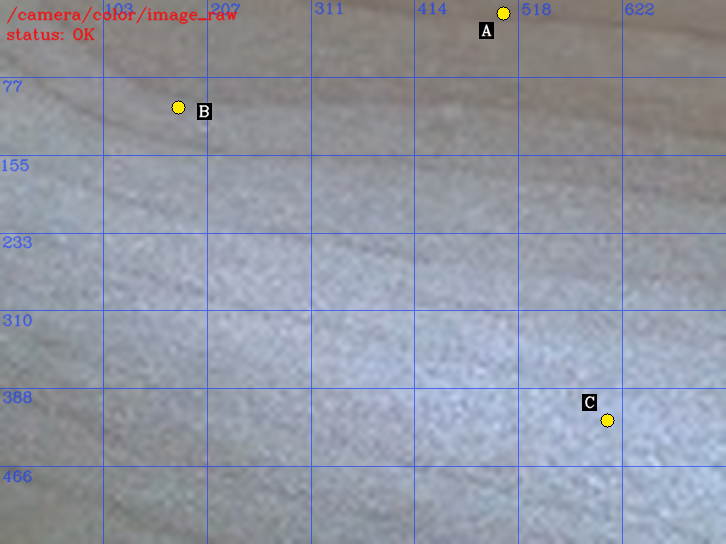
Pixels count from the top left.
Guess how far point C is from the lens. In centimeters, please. 10
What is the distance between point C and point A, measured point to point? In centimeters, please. 4
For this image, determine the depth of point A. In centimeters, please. 11
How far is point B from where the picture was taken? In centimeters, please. 11
